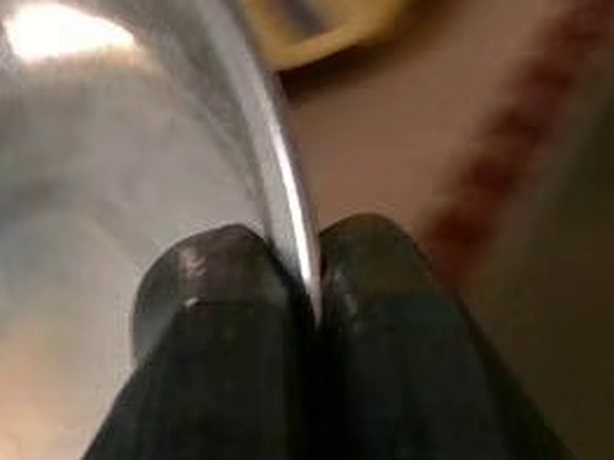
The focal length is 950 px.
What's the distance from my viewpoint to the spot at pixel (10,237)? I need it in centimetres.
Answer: 16.5
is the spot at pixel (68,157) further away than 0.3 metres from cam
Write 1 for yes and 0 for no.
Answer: 0
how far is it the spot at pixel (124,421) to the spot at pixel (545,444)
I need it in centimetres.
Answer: 2.9
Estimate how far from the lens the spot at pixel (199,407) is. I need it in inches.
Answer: 2.5
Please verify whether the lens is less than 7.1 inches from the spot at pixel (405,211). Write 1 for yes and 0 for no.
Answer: 0
